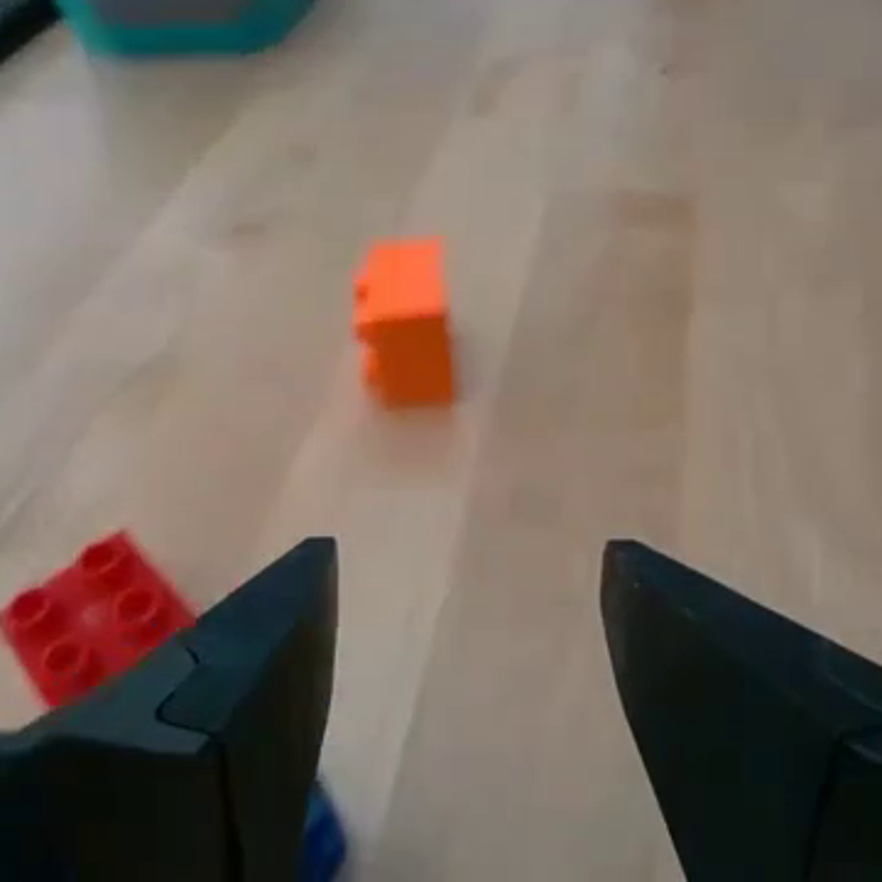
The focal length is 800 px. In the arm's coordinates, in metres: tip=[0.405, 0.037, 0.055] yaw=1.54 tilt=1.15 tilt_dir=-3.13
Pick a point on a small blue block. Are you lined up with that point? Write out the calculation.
Small blue block: at (334, 846)
Where the gripper would land if lowered straight down: (481, 765)
Gap right in the image ≈ -0.026 m
Gap up in the image ≈ -0.015 m
Image right, in the arm's axes = (cos(yaw), sin(yaw)) = (cos(1.54), sin(1.54)) = (0.031, 1.000)
Image up, in the arm's axes = (-sin(yaw), cos(yaw)) = (-1.000, 0.031)
Move = gap right × image right + gap up × image up = -0.026 × (0.031, 1.000) + (-0.015) × (-1.000, 0.031) = (0.014, -0.026) m
New position = tip + move = (0.405, 0.037) + (0.014, -0.026) = (0.419, 0.011) m
Distance to move = √(0.014² + (-0.026)²) = 0.030 m
Lined up (within 0.02 m)? 0.030 ≥ 0.02, so no
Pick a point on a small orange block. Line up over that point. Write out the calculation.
Small orange block: at (400, 290)
Where the gripper would land if lowered straight down: (481, 765)
Gap right in the image ≈ -0.011 m
Gap up in the image ≈ 0.106 m
Image right, in the arm's axes = (cos(yaw), sin(yaw)) = (cos(1.54), sin(1.54)) = (0.031, 1.000)
Image up, in the arm's axes = (-sin(yaw), cos(yaw)) = (-1.000, 0.031)
Move = gap right × image right + gap up × image up = -0.011 × (0.031, 1.000) + 0.106 × (-1.000, 0.031) = (-0.106, -0.008) m
New position = tip + move = (0.405, 0.037) + (-0.106, -0.008) = (0.299, 0.029) m
Distance to move = √((-0.106)² + (-0.008)²) = 0.106 m
Lined up before the move (within 0.02 m)? 0.106 ≥ 0.02, so no
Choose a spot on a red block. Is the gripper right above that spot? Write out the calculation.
Red block: at (89, 621)
Where the gripper would land if lowered straight down: (481, 765)
Gap right in the image ≈ -0.075 m
Gap up in the image ≈ 0.024 m
Image right, in the arm's axes = (cos(yaw), sin(yaw)) = (cos(1.54), sin(1.54)) = (0.031, 1.000)
Image up, in the arm's axes = (-sin(yaw), cos(yaw)) = (-1.000, 0.031)
Move = gap right × image right + gap up × image up = -0.075 × (0.031, 1.000) + 0.024 × (-1.000, 0.031) = (-0.026, -0.074) m
New position = tip + move = (0.405, 0.037) + (-0.026, -0.074) = (0.379, -0.037) m
Distance to move = √((-0.026)² + (-0.074)²) = 0.078 m
Lined up (within 0.02 m)? 0.078 ≥ 0.02, so no
